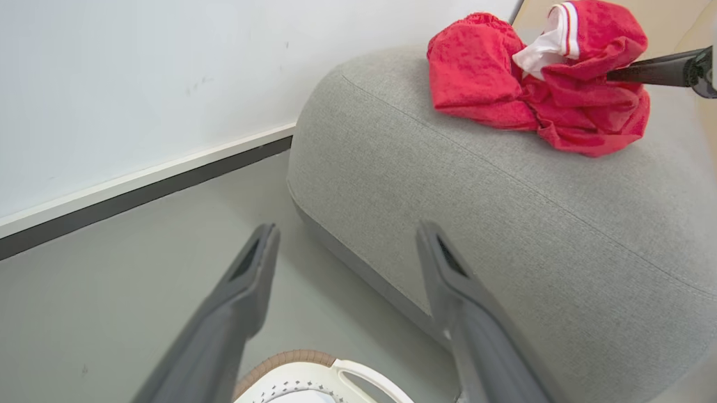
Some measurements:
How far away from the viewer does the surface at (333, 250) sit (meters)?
It's roughly 0.571 meters from the lens.
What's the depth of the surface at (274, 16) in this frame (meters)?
Maybe 0.608 meters.
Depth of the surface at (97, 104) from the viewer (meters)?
0.461 meters or so.
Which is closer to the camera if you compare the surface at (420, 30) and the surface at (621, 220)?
The closer one is the surface at (621, 220).
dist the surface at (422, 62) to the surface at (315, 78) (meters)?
Around 0.372 meters, point to point.
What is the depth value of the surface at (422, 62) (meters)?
About 0.485 meters from the camera.
